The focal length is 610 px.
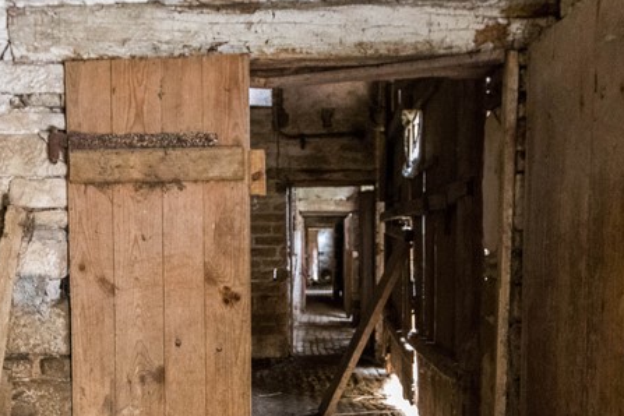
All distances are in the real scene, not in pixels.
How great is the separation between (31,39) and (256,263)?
514cm

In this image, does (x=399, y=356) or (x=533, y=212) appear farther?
(x=399, y=356)

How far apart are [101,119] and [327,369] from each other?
5.31 meters

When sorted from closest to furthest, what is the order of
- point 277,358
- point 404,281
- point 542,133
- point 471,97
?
point 542,133 < point 471,97 < point 404,281 < point 277,358

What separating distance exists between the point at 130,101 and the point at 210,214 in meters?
0.57

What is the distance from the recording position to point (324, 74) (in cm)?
281

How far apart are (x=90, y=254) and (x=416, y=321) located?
3.47 meters

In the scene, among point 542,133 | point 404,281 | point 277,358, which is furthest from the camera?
point 277,358

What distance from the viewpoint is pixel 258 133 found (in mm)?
7746

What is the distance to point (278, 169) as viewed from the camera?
7.77 m

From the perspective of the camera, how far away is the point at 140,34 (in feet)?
8.65

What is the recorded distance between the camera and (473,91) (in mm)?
3770

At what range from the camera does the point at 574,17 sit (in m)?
2.21

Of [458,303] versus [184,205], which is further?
[458,303]

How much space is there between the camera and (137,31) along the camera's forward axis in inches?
104

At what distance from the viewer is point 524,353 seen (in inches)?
97.3

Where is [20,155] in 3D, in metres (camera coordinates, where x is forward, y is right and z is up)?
(2.60, -1.23, 0.21)

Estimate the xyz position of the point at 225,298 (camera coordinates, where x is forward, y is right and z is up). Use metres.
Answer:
(2.51, -0.36, -0.38)

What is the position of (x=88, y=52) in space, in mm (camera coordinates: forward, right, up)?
(2641, -936, 638)

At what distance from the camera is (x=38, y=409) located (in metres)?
2.53

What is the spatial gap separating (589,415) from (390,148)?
5300mm

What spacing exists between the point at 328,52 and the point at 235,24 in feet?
1.33

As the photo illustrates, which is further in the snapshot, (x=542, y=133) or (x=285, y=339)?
(x=285, y=339)
